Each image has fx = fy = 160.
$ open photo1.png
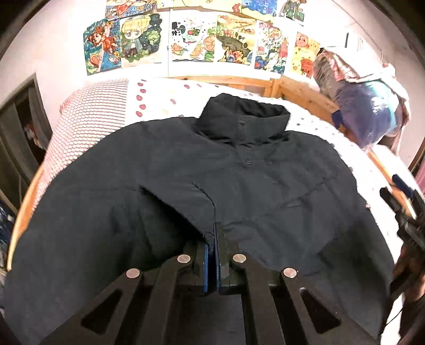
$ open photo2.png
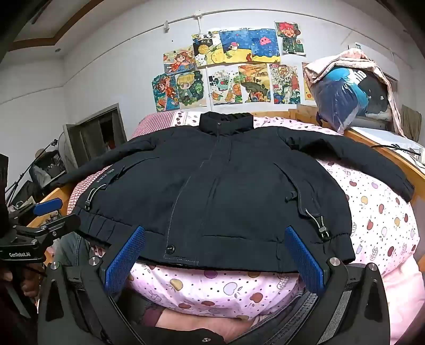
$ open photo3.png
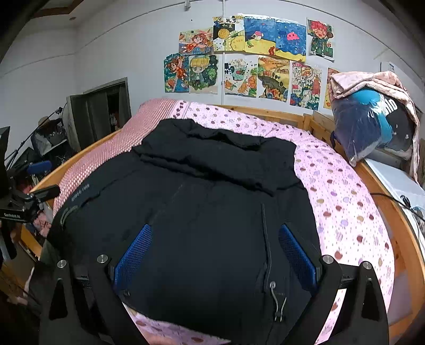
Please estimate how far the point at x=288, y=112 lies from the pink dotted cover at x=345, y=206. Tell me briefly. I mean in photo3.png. It comes to 1057 mm.
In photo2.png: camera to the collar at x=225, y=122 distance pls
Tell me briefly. The depth is 629 mm.
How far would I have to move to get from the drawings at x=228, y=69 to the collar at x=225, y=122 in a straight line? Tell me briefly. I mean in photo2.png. Straight line: 840 mm.
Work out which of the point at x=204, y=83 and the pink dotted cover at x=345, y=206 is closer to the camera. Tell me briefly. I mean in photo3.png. That's the pink dotted cover at x=345, y=206.
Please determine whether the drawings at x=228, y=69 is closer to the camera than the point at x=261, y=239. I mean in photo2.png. No.
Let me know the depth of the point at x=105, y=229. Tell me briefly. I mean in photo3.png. The depth is 241 mm.
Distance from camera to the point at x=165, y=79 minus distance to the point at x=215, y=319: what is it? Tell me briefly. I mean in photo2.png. The point at x=165, y=79 sits 1024 mm further back.
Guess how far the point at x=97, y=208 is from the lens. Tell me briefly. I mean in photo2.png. That's 243 mm.
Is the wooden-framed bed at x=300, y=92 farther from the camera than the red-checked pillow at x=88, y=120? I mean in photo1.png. Yes.
